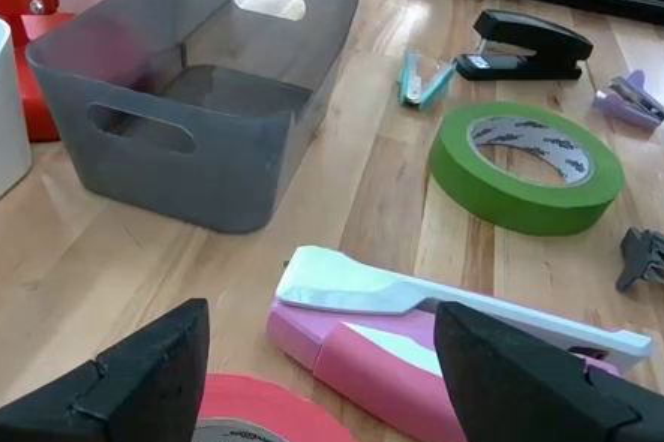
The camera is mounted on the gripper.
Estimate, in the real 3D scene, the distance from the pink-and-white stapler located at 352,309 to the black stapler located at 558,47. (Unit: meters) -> Somewhere around 0.40 meters.
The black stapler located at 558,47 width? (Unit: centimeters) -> Approximately 6 centimeters.
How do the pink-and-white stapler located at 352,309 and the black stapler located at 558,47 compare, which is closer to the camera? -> The closer one is the pink-and-white stapler.
